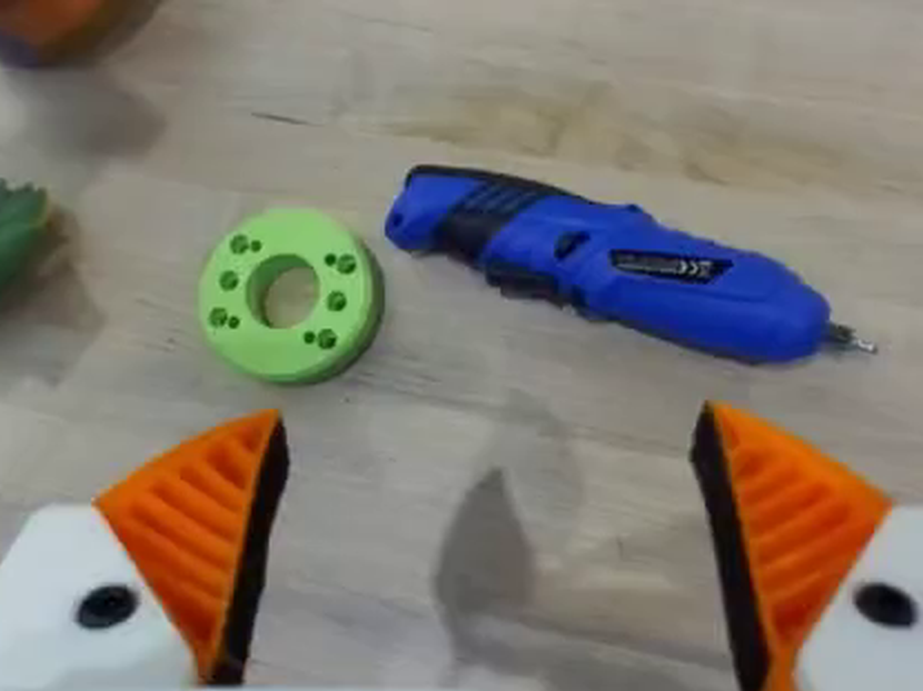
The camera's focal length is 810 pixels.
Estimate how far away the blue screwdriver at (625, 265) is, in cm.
37.6
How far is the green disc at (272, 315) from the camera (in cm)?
39.6
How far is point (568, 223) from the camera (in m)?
0.366
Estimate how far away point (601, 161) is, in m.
0.412
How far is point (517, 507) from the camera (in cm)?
38.6
